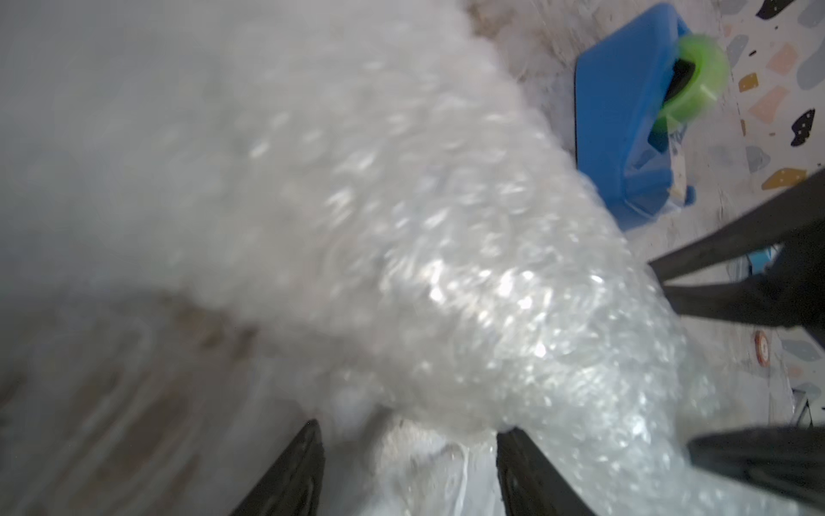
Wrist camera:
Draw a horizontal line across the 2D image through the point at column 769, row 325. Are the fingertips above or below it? Below.
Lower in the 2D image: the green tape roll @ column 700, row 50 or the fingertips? The fingertips.
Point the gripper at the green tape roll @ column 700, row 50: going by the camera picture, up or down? Up.
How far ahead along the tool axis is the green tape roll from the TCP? 12.9 cm.
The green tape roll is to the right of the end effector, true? Yes.
